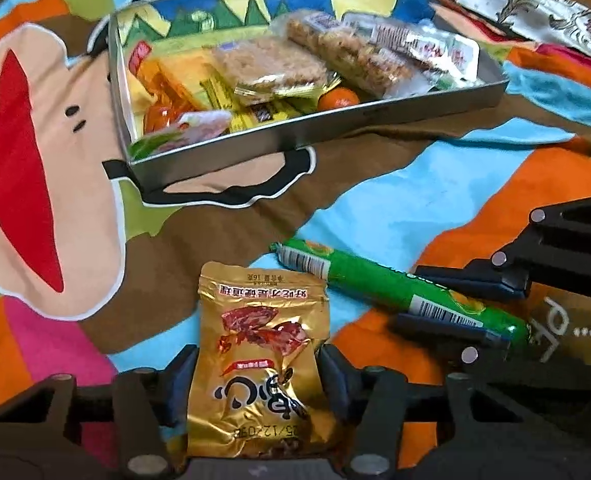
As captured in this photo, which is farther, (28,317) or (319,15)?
(319,15)

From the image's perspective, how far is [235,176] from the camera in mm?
253

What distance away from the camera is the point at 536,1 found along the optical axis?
0.354m

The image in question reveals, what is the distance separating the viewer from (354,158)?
260 millimetres

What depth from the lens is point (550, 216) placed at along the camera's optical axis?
0.459 feet

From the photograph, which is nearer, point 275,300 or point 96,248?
point 275,300

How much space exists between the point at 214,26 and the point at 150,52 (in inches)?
6.22

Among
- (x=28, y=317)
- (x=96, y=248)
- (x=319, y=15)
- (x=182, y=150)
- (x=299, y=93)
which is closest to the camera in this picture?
(x=28, y=317)

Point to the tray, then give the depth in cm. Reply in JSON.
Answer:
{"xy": [307, 131], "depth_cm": 26.5}

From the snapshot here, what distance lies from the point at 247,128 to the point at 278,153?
0.031m

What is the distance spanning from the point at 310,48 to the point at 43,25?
0.909 ft

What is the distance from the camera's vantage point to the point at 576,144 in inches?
10.01

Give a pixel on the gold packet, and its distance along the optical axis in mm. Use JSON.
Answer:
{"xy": [261, 367], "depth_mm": 133}

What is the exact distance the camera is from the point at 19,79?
262 millimetres

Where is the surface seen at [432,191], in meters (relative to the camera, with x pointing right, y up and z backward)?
(0.091, 0.033, -0.239)

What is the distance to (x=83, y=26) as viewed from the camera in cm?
31.5

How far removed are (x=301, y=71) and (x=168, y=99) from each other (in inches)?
4.14

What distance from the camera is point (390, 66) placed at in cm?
27.6

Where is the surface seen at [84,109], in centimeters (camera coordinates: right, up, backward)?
(-17.5, 11.3, -27.1)
